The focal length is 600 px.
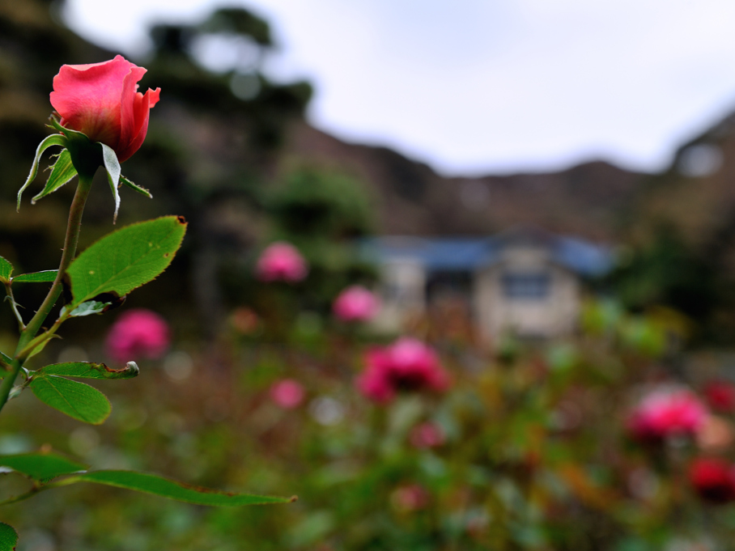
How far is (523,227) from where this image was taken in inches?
588

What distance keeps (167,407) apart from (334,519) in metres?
1.03

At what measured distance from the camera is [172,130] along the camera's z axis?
817 cm

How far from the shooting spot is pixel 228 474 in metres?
1.35

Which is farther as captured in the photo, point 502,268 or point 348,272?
point 502,268

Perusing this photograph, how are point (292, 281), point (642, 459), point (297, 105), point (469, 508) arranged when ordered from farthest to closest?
point (297, 105) > point (292, 281) > point (642, 459) > point (469, 508)

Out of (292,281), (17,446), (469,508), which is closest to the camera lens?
(17,446)

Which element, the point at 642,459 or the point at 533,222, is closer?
the point at 642,459

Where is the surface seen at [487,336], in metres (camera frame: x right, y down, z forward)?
(0.26, 0.13, 1.30)

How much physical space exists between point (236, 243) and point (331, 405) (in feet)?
26.4

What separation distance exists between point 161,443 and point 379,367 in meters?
0.70

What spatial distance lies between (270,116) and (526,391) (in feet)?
27.9

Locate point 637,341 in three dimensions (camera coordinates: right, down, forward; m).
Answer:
(0.49, 0.12, 1.09)

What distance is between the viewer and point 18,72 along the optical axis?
6.91 metres

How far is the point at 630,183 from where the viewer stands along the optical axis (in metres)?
31.2

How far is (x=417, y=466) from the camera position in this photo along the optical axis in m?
0.84

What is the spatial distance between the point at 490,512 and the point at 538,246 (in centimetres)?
1440

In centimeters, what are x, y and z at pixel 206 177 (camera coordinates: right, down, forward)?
(-231, -140, 850)

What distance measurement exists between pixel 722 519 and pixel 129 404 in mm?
1472

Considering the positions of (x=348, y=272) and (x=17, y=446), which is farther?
(x=348, y=272)

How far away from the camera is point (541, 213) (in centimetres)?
3023

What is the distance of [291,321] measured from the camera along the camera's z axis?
197 cm

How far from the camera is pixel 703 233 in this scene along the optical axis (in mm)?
9065
